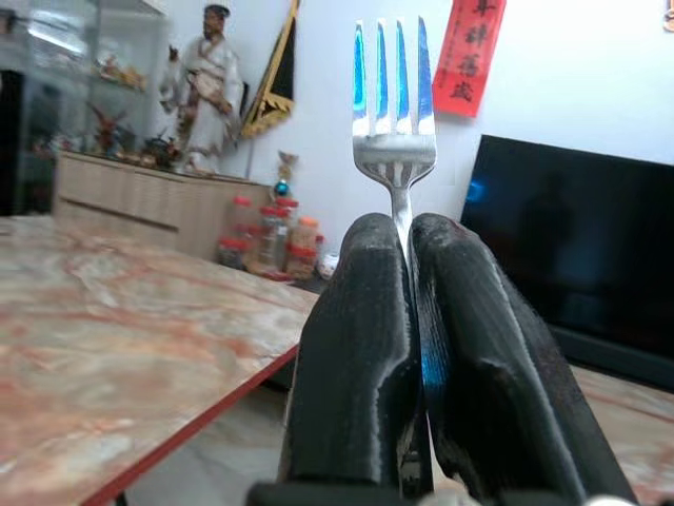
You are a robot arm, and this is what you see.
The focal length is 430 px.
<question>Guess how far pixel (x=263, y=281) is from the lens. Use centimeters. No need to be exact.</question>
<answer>94 centimeters</answer>
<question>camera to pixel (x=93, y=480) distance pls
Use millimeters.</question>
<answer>299 millimeters</answer>
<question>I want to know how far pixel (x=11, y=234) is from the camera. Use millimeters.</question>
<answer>893 millimeters</answer>
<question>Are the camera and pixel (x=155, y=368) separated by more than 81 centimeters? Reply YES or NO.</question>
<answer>NO</answer>
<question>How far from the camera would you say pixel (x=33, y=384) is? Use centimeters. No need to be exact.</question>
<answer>40 centimeters</answer>
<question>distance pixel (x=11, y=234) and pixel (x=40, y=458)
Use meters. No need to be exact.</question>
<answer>0.77 meters</answer>
